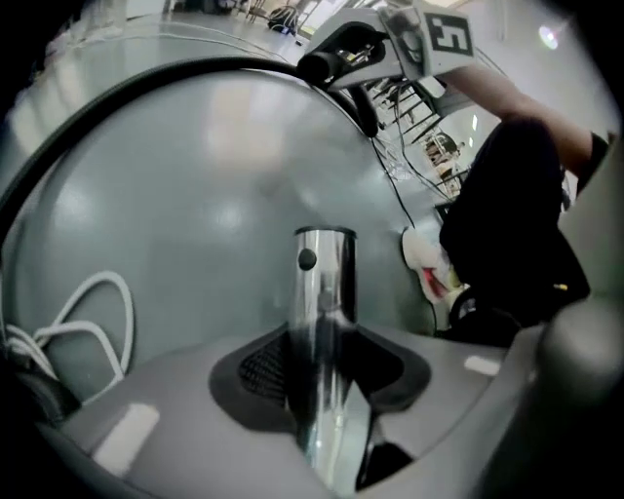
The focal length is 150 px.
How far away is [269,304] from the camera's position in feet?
0.48

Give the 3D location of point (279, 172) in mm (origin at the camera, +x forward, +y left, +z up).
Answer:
(196, 53, 113)

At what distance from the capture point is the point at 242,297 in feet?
0.44

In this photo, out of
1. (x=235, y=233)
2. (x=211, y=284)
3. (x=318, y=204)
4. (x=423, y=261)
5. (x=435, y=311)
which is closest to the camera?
(x=211, y=284)

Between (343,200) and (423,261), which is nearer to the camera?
(343,200)

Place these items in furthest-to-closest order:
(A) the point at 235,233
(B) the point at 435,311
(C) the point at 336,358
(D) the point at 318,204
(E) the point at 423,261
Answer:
(B) the point at 435,311
(E) the point at 423,261
(D) the point at 318,204
(A) the point at 235,233
(C) the point at 336,358

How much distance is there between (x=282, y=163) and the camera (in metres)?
0.20

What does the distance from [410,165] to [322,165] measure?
0.80 metres

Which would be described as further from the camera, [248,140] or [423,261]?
[423,261]

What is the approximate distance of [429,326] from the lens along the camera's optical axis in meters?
0.38

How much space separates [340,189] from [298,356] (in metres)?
0.26

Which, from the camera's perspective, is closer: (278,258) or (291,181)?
(278,258)

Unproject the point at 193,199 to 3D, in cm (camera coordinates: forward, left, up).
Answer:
(12.6, 13.0, 5.4)

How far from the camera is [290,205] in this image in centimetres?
19.3

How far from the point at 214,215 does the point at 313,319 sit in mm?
141

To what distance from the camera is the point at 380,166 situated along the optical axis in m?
0.41

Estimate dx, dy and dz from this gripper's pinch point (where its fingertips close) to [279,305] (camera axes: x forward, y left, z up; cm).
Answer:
(4.3, 4.8, -0.9)

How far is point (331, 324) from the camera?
8.7cm

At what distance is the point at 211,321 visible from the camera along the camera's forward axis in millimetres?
112

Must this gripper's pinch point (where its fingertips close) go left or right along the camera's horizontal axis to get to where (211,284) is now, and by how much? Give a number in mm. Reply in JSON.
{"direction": "left", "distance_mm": 107}

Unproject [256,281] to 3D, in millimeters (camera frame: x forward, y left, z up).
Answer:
(147, 62, -34)

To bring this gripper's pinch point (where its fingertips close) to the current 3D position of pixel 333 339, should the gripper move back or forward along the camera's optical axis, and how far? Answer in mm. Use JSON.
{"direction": "back", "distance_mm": 24}

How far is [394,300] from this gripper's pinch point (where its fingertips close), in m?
0.24

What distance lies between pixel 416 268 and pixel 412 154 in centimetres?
108.7

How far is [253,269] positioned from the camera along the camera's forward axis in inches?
5.79

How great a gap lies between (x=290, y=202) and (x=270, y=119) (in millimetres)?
183

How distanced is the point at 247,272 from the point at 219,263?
29mm
